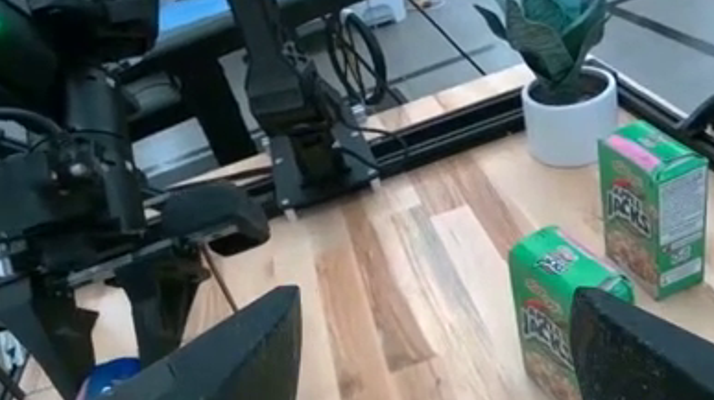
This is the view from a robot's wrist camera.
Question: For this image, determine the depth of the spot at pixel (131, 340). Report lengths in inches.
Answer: 24.7 inches

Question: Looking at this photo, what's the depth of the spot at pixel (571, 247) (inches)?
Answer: 14.2 inches

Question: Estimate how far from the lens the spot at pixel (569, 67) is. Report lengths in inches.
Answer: 24.2 inches

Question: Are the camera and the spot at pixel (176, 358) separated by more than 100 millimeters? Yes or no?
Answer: no

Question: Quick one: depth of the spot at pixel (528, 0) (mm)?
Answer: 602 millimeters

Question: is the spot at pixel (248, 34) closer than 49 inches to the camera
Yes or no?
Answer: yes

